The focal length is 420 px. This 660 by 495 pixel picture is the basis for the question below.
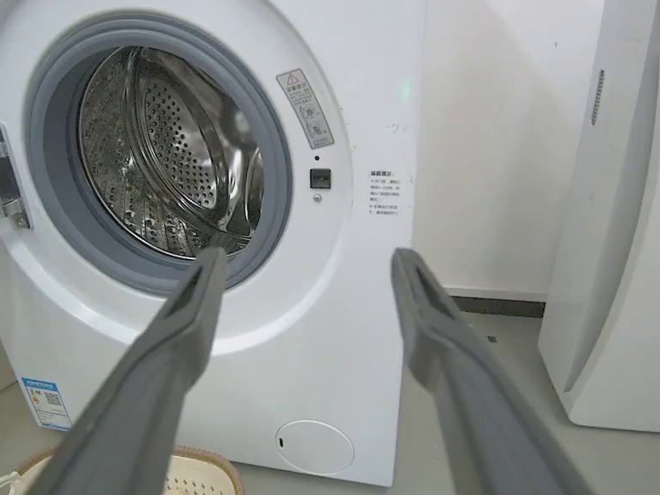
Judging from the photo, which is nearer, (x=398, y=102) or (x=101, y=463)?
(x=101, y=463)

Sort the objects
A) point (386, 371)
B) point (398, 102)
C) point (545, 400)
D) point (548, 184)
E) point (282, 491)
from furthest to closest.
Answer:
point (548, 184), point (545, 400), point (282, 491), point (386, 371), point (398, 102)

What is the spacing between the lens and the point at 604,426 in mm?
733

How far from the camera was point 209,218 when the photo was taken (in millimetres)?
905

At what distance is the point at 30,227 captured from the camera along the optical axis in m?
0.537

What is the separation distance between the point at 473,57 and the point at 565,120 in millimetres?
220

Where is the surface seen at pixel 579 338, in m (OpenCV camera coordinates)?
(0.404, 0.147, 0.706)

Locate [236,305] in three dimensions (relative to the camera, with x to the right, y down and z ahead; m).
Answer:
(-0.121, 0.074, 0.535)

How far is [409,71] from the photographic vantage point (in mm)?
373

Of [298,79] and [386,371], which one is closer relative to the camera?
[298,79]

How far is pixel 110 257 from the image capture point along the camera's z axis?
21.41 inches

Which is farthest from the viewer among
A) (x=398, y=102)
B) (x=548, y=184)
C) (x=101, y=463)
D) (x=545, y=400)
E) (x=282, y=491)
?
(x=548, y=184)

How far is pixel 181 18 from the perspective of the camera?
399 mm

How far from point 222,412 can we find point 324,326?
0.228 meters

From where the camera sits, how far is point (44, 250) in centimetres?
54.9

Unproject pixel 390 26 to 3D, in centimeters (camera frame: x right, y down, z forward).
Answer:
(5.2, -19.1, 36.1)

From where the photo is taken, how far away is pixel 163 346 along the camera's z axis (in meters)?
0.080

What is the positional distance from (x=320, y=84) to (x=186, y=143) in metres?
0.523

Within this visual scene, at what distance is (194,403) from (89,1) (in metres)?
0.523

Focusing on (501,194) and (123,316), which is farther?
(501,194)

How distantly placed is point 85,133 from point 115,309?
0.817ft

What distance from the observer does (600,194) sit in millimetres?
633

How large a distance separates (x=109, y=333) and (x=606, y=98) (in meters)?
0.783
